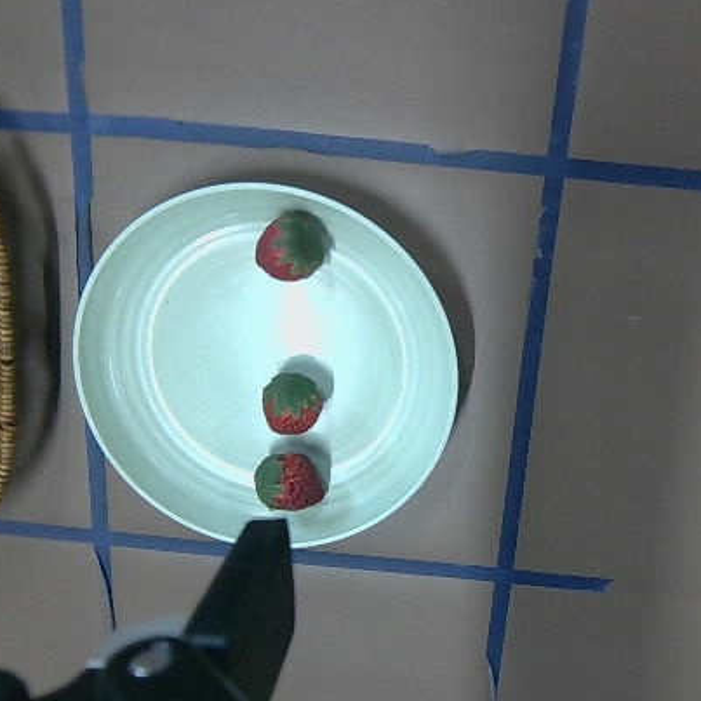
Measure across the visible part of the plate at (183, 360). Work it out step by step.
True size ≈ 19.9 cm
Edge pixels: (73, 365), (458, 365)
Size in pixels = 458 − 73 = 385 px
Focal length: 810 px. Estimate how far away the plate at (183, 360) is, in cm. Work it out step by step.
Depth = focal length × true size / size in pixels = 810 × 19.9 / 385 = 41.9 cm
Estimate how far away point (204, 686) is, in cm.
9.5
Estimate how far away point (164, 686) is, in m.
0.094
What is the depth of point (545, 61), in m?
0.389
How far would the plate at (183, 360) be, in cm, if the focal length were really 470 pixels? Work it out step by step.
Depth = focal length × true size / size in pixels = 470 × 19.9 / 385 = 24.3 cm
